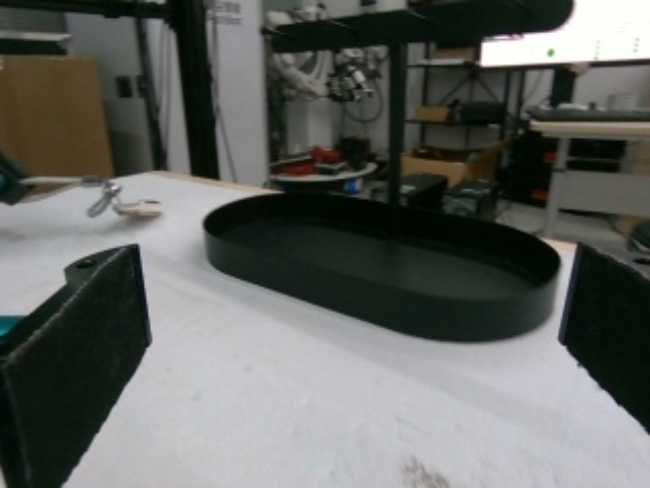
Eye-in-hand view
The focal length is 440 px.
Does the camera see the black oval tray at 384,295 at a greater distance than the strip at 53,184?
No.
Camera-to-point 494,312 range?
Around 254 mm.
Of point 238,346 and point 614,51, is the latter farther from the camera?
Yes.
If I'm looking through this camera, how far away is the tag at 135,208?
Around 490 mm.
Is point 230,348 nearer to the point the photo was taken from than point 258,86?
Yes.
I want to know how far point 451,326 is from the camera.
Around 260 mm.
